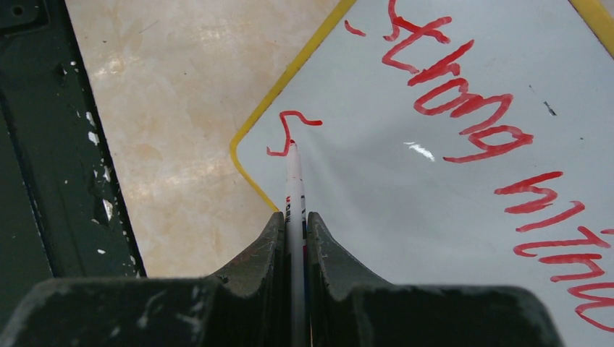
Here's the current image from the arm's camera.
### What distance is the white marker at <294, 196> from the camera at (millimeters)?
Along the camera's viewing axis, the white marker at <294, 196> is 149 mm out.

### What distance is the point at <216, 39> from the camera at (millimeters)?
Along the camera's viewing axis, the point at <216, 39> is 269 mm out.

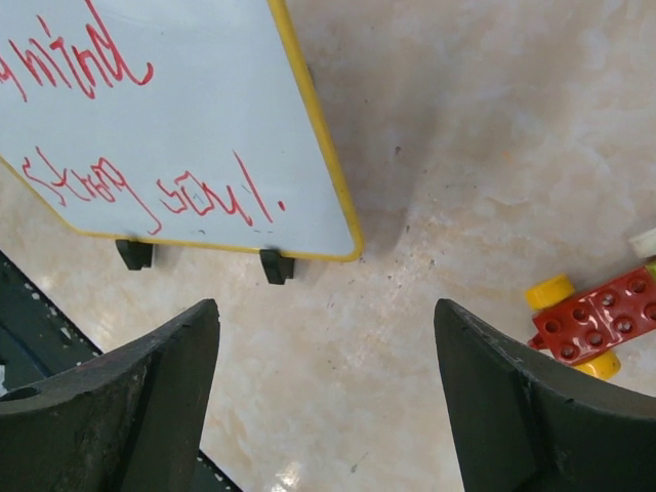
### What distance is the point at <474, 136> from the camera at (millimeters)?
Along the camera's viewing axis, the point at <474, 136> is 293 mm out.

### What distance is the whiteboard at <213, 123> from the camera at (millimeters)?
Along the camera's viewing axis, the whiteboard at <213, 123> is 245 mm out.

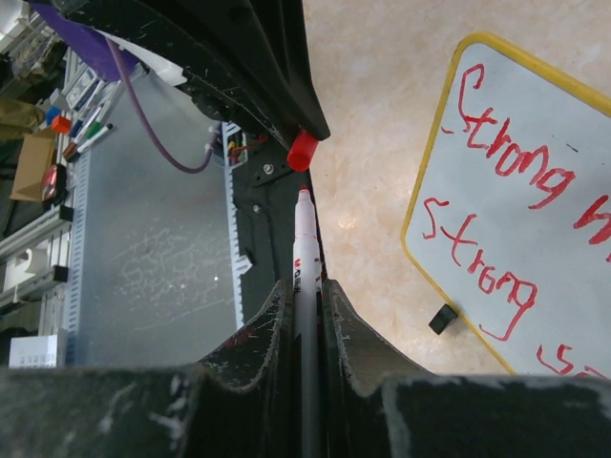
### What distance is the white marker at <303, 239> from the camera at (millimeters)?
Along the camera's viewing axis, the white marker at <303, 239> is 158 mm out.

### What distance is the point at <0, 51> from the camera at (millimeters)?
Along the camera's viewing axis, the point at <0, 51> is 1281 mm out.

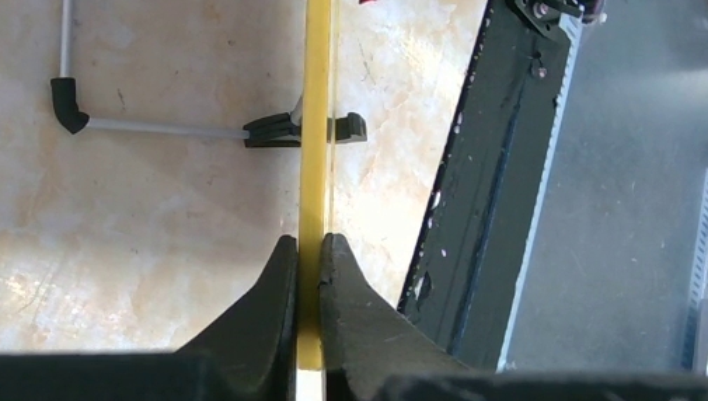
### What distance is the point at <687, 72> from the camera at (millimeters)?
Along the camera's viewing axis, the point at <687, 72> is 785 mm out.

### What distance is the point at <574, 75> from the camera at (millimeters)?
Along the camera's viewing axis, the point at <574, 75> is 588 mm out.

